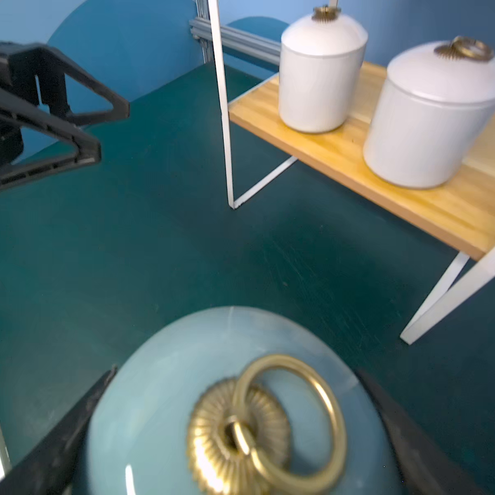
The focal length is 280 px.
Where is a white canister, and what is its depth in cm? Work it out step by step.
Pixel: (447, 85)
Edges: (385, 80), (475, 138)
Span in the image = sqrt((475 - 385)**2 + (138 - 80)**2) = 107 px
Actual span ~ 7.6 cm
Depth = focal length * actual span / span in the image = 280 * 7.6 / 107 = 19.9 cm
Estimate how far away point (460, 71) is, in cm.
18.8
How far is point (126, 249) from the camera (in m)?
0.442
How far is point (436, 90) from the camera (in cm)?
19.1
